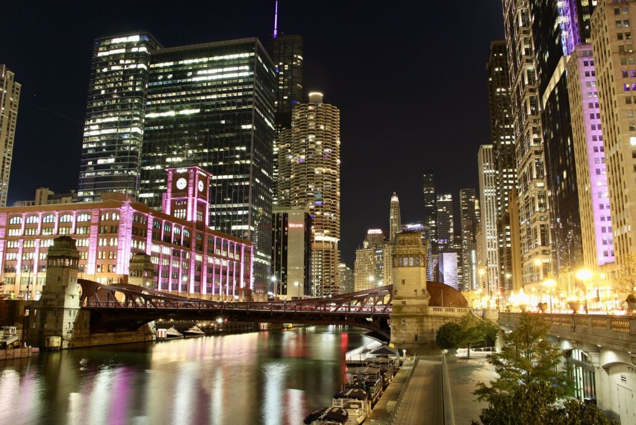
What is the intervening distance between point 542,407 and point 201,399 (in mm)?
41023

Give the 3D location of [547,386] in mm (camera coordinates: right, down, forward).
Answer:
(10391, 7846, 22828)

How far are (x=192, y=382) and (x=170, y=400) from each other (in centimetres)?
1013

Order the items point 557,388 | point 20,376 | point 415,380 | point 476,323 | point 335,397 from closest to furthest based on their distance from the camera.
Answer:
point 557,388 → point 335,397 → point 415,380 → point 20,376 → point 476,323

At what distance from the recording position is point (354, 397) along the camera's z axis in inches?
1572

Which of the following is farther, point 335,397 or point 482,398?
point 335,397

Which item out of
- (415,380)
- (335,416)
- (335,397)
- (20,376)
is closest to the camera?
(335,416)

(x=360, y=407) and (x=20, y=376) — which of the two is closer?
(x=360, y=407)

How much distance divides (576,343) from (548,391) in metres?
13.2

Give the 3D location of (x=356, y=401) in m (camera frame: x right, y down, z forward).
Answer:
(2.94, 14.29, 38.16)

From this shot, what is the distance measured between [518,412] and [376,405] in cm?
2280

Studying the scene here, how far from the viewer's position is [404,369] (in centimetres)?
5656

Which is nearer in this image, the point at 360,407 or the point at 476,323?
the point at 360,407

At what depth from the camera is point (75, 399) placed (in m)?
51.6

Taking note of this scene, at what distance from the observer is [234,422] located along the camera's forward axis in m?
42.9

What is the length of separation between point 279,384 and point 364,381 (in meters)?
14.8

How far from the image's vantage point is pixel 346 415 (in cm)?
3494

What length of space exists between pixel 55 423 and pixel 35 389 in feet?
50.8

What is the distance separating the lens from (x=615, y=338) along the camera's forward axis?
24.4 meters

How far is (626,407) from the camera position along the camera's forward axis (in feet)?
96.7

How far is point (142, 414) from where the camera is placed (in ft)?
150

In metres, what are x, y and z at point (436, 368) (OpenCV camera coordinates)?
(13.58, 17.80, 57.56)

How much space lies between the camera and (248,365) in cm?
7794
